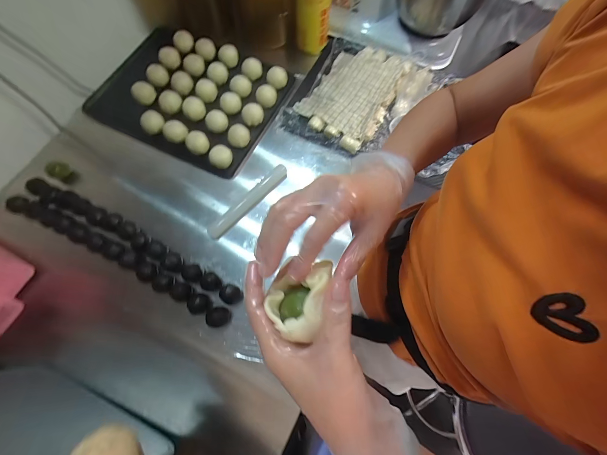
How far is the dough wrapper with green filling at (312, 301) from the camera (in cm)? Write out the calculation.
Opposite edges: (322, 260), (302, 343)
True span: about 6.5 cm
Span in pixels = sqrt((322 - 302)^2 + (343 - 260)^2) = 85 px
Focal length: about 260 px
Depth = focal length * true span / span in pixels = 260 * 6.5 / 85 = 19.9 cm
